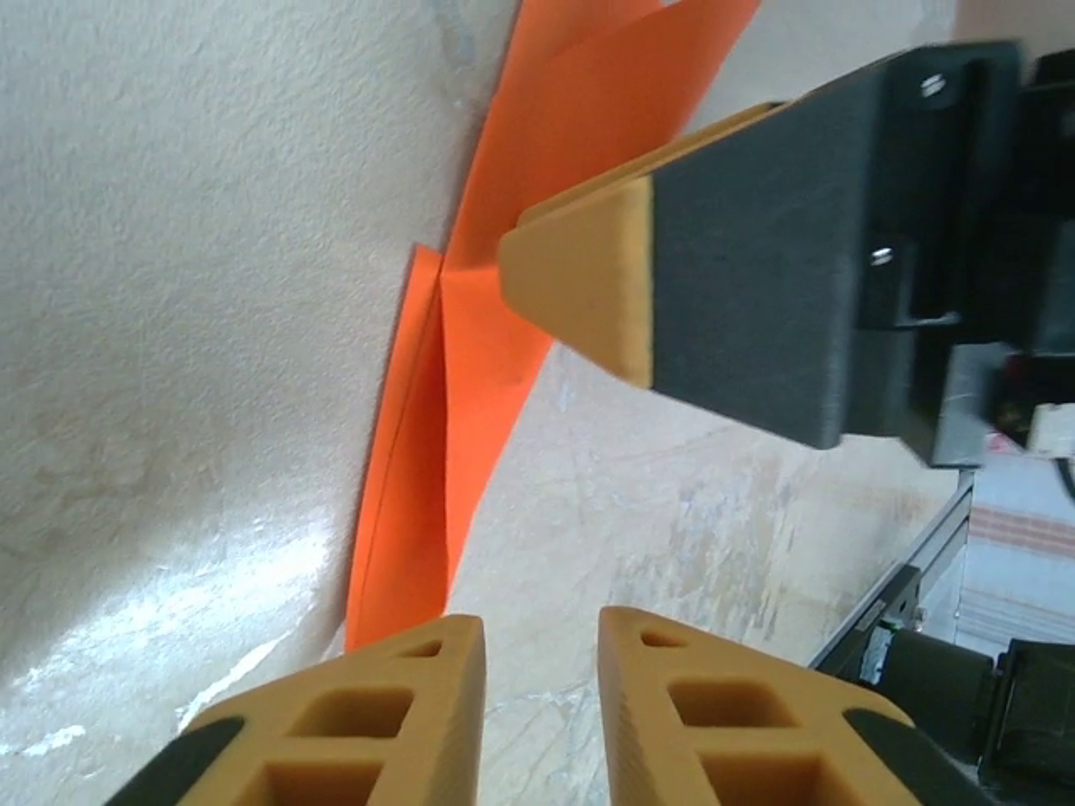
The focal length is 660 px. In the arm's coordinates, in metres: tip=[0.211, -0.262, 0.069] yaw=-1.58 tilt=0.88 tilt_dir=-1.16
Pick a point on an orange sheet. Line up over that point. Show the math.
Orange sheet: at (607, 76)
Where the gripper would land: (330, 544)
Offset right in the picture: about 0.074 m
Offset up in the picture: about 0.105 m
Picture right, in the arm's axes = (cos(yaw), sin(yaw)) = (cos(-1.58), sin(-1.58)) = (-0.009, -1.000)
Picture up, in the arm's axes = (-sin(yaw), cos(yaw)) = (1.000, -0.009)
Move = offset right * picture right + offset up * picture up = 0.074 * (-0.009, -1.000) + 0.105 * (1.000, -0.009) = (0.104, -0.075) m
Target = tip + move = (0.211, -0.262) + (0.104, -0.075) = (0.315, -0.337) m
Distance to move = sqrt(0.104^2 + (-0.075)^2) = 0.128 m
Lined up before moving (within 0.02 m)? 0.128 >= 0.02, so no
